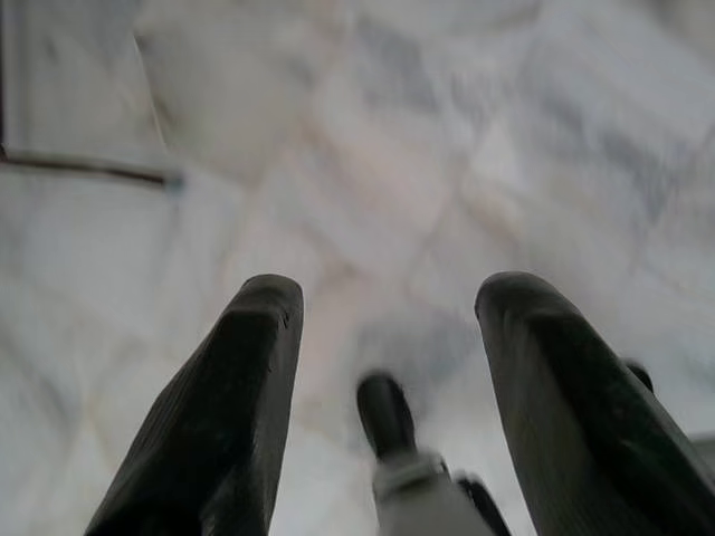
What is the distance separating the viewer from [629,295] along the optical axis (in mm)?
651

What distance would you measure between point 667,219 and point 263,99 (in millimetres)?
643

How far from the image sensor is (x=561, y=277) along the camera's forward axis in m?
0.66

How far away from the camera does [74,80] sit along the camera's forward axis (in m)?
0.83

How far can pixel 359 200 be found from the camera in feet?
2.26

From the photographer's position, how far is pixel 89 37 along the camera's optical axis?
0.84m

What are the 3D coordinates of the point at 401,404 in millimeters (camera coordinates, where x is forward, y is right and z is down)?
(644, 57, 196)

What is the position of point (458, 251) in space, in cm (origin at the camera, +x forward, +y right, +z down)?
(67.5, 14.4, -2.2)

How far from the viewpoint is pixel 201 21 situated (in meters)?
0.82

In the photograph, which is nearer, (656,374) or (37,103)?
(656,374)

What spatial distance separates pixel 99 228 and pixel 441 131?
1.952ft

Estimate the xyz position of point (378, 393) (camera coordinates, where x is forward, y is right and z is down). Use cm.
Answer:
(64.0, 2.4, 17.9)

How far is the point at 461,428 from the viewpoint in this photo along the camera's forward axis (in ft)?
2.12

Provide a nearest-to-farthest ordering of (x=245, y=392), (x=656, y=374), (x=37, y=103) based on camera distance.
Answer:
(x=245, y=392), (x=656, y=374), (x=37, y=103)

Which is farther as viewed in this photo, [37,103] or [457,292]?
[37,103]

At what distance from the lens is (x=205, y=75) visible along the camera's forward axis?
791 millimetres

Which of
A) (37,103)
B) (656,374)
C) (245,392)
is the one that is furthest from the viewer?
(37,103)

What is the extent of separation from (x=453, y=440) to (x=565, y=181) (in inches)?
16.21

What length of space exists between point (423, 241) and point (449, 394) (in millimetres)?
225

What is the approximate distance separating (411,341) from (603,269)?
297mm

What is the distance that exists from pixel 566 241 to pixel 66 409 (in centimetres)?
81.4

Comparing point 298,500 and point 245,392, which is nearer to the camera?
point 245,392

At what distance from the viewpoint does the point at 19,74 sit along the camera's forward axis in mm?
844
